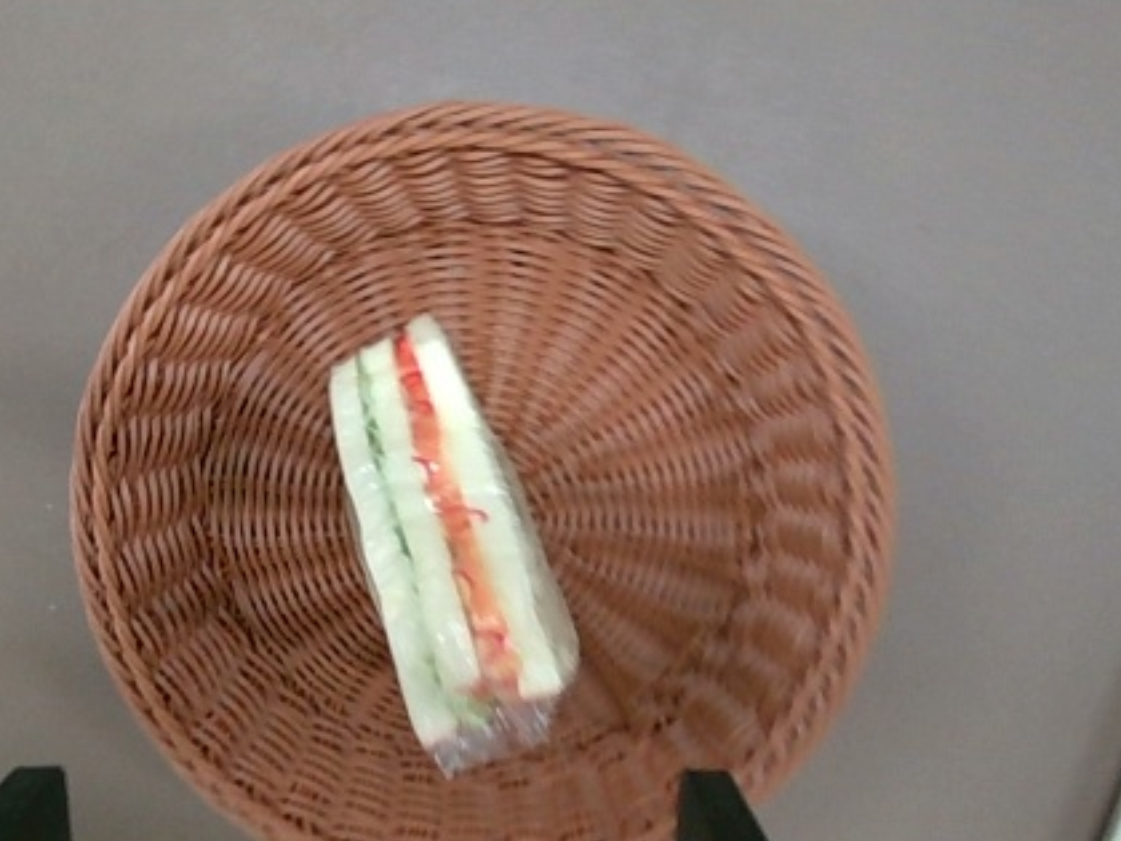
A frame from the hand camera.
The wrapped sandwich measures 5.5cm across.
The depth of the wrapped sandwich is 31.1cm.
